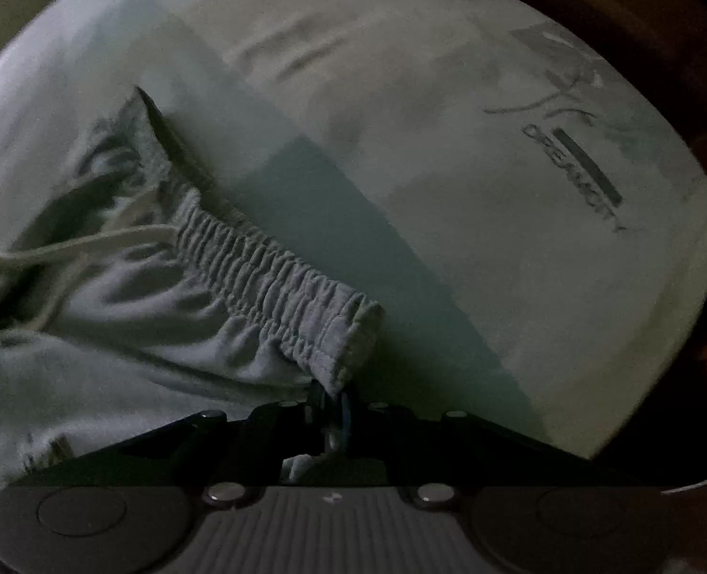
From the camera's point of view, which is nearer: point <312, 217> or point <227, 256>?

point <227, 256>

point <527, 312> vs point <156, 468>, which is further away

point <527, 312>

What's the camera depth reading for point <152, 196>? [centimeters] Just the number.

18.9

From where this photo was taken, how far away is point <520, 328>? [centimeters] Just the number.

18.7

